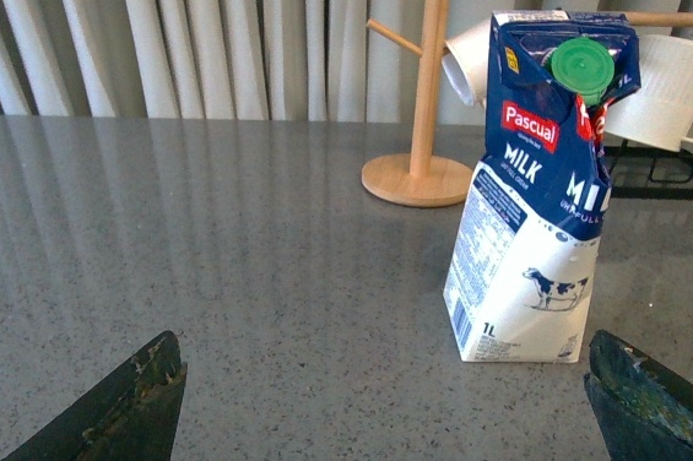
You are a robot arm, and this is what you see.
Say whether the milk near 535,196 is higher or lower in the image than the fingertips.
In the image, the milk near 535,196 appears higher than the fingertips.
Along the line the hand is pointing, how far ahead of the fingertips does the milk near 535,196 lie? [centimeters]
15.2 centimeters.
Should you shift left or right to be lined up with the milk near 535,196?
Right, as far as I can tell.
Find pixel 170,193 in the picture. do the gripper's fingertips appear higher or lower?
The gripper's fingertips are lower in the picture.
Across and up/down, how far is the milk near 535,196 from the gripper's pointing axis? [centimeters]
Shift 9.7 centimeters to the right and 4.0 centimeters down.
